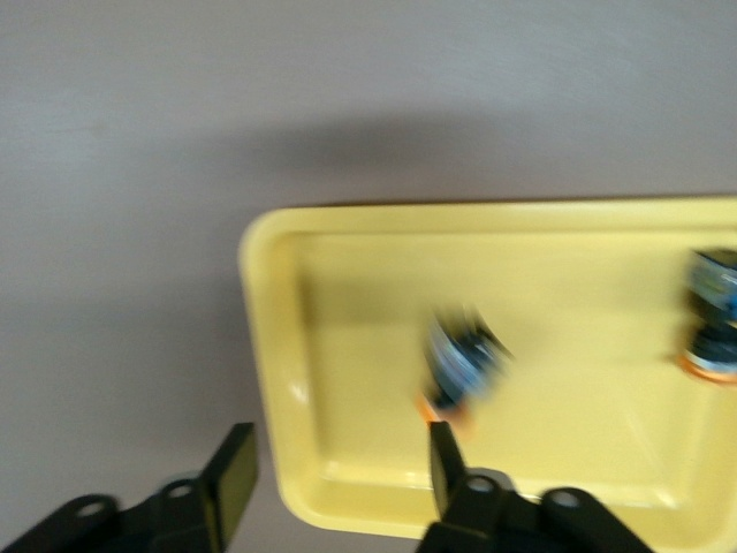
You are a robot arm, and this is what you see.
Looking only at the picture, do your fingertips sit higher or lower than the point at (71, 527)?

higher

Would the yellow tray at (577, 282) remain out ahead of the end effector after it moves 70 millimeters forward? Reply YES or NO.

YES

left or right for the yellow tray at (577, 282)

right

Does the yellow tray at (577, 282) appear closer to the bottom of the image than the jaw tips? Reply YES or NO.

NO

